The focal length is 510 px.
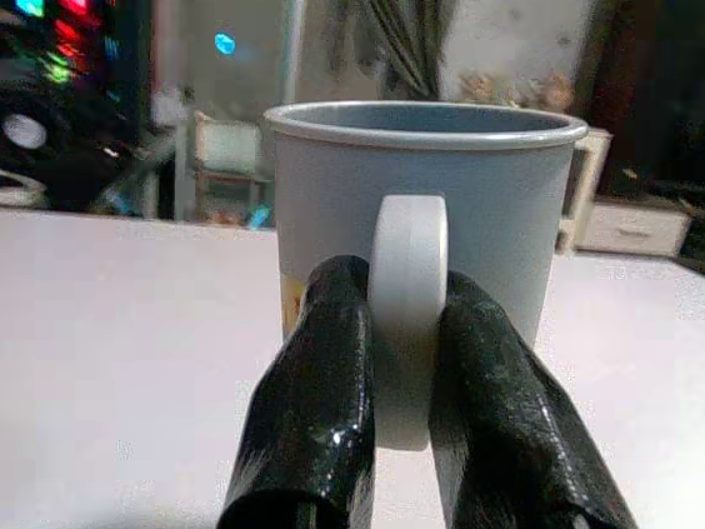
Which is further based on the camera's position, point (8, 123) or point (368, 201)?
point (8, 123)

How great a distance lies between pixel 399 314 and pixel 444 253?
1.3cm

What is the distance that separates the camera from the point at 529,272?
4.91 inches

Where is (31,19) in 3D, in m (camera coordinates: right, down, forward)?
(-0.637, -0.487, 1.008)

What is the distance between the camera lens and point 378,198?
10.5 centimetres

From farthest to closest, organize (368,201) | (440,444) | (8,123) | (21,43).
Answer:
(21,43) > (8,123) > (368,201) > (440,444)

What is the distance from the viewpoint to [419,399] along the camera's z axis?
8.3 centimetres

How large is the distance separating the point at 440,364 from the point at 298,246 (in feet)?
0.203

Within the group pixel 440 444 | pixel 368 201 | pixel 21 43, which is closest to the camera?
pixel 440 444

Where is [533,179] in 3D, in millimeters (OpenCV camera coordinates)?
(39, -19, 110)

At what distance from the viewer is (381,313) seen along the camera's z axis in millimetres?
79

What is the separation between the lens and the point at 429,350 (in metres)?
0.080

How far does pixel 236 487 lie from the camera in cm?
6.1

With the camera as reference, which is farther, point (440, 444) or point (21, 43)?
point (21, 43)

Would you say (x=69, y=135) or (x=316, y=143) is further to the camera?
(x=69, y=135)

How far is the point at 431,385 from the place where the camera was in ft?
0.270

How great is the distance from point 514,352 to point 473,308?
0.037 feet

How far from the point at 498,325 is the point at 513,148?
0.045m

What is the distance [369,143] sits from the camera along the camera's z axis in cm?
10.0

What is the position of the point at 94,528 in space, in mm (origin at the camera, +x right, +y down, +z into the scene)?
(-107, 109, 214)

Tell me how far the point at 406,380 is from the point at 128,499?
20.2 cm

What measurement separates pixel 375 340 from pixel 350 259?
0.088 ft

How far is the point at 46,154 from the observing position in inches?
33.43
